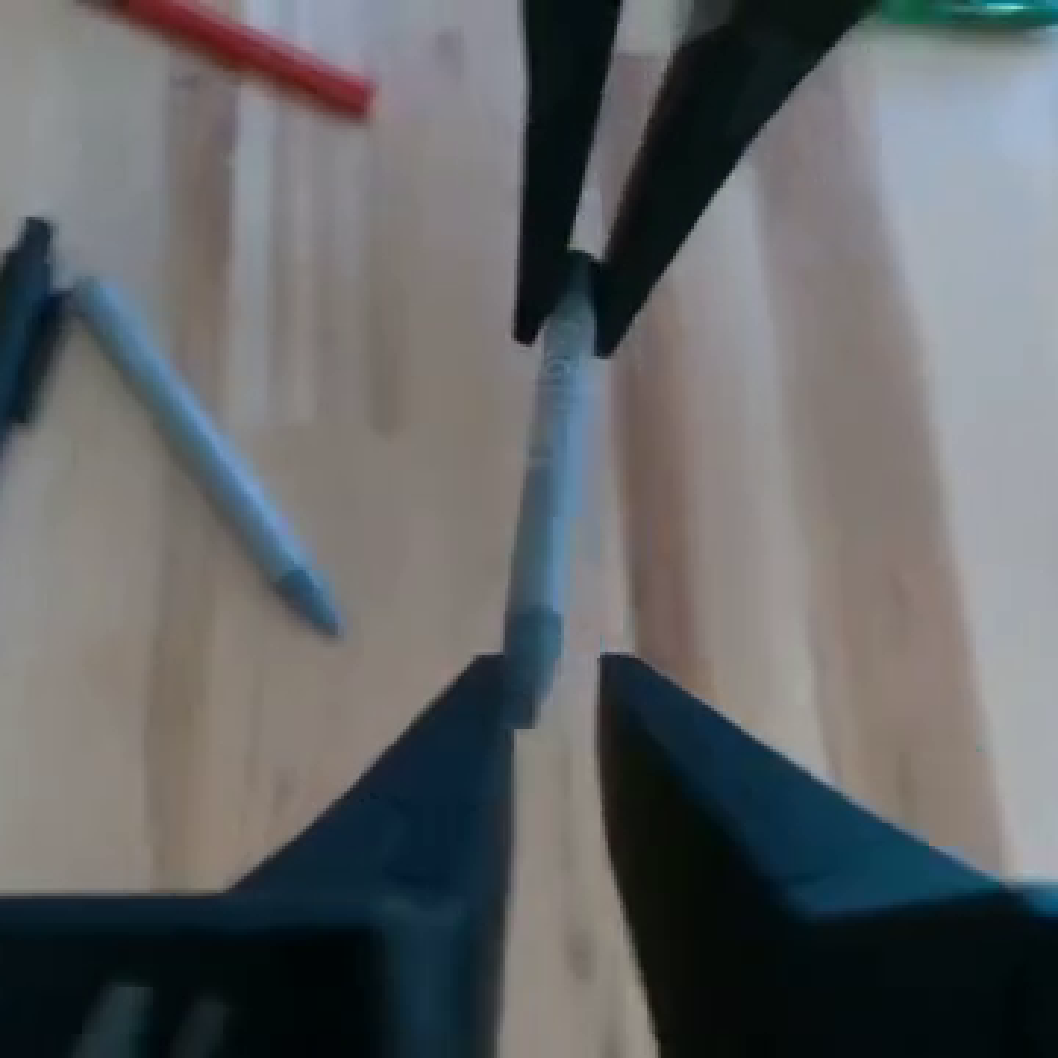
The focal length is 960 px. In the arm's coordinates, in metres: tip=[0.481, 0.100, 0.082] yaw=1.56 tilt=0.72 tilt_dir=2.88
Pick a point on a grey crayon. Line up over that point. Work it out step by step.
Grey crayon: pixel (101, 307)
Going straight down, the gripper lands at: (438, 763)
Offset right in the image: about -0.073 m
Offset up in the image: about 0.087 m
Image right, in the arm's axes = (cos(yaw), sin(yaw)) = (cos(1.56), sin(1.56)) = (0.011, 1.000)
Image up, in the arm's axes = (-sin(yaw), cos(yaw)) = (-1.000, 0.011)
Move = offset right * image right + offset up * image up = -0.073 * (0.011, 1.000) + 0.087 * (-1.000, 0.011) = (-0.088, -0.072) m
New position = tip + move = (0.481, 0.100) + (-0.088, -0.072) = (0.393, 0.028) m
Distance to move = sqrt((-0.088)^2 + (-0.072)^2) = 0.114 m
Lined up already (within 0.02 m)? 0.114 >= 0.02, so no
